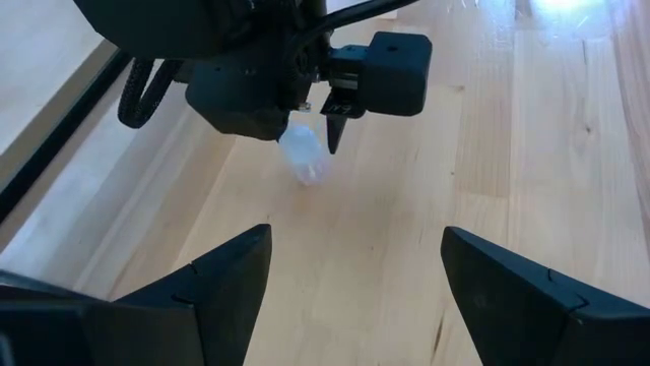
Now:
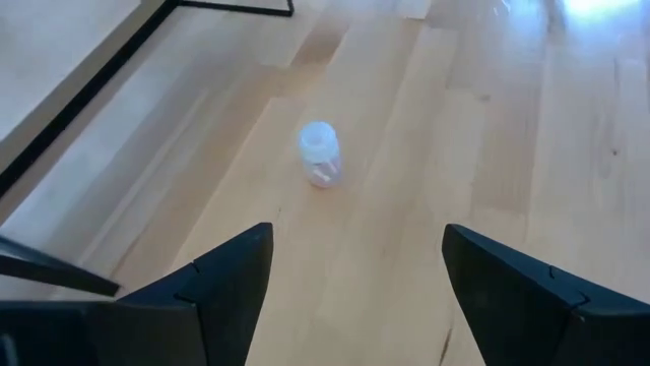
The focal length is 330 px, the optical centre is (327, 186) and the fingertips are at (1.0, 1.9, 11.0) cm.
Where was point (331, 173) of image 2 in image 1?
[317, 172]
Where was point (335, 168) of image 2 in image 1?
[321, 167]
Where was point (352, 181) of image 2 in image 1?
[339, 179]
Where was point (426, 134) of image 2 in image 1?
[405, 128]
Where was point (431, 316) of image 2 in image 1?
[421, 312]
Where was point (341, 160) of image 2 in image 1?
[327, 159]
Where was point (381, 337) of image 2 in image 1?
[374, 335]
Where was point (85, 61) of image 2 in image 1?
[62, 90]
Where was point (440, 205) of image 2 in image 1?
[423, 196]
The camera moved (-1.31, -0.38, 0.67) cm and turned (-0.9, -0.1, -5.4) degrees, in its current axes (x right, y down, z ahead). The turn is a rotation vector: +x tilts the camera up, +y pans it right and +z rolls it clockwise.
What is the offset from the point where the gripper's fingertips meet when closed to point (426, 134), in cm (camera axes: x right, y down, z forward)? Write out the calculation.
Same point in image 1: (405, 128)
Lens distortion: small
With the camera's turn undone = (405, 128) rotated by (0.9, 0.1, 5.4) degrees = (411, 130)
Shift in x = 411 - 426 = -15 px
Pixels from centre = 411 - 327 = 84 px
Depth = (focal length * move right - pixels from centre * move ahead) / shift = (330 * (-1.31) - 84 * 0.67) / (-15) = (-432.3 - 56.28) / (-15) = -488.58 / (-15) = 32.6 cm
Right of the camera = (x - centre x) * depth / focal length = (426 - 327) * 32.6 / 330 = 9.8 cm
Down from the camera = (y - centre y) * depth / focal length = (134 - 186) * 32.6 / 330 = -5.1 cm
From the fingertips = (right, down, depth) - fingertips = (9.8, -5.1, 32.6) - (1.0, 1.9, 11.0) = (8.8, -7.0, 21.6) cm
Between the fingers? no
